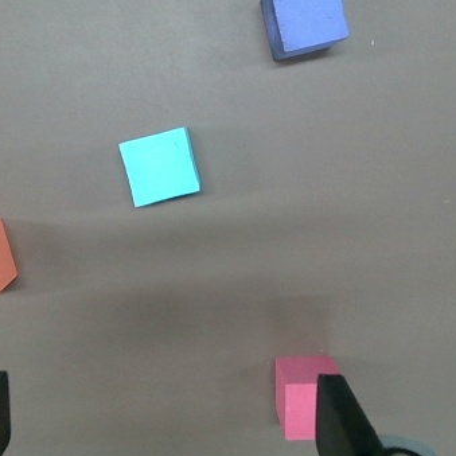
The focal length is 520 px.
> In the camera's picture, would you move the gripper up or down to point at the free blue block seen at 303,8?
Go up.
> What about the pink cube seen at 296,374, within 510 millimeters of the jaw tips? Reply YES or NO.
YES
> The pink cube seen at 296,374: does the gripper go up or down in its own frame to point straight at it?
Move the gripper down.
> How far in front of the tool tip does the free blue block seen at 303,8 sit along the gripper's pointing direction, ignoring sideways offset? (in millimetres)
306 millimeters more.
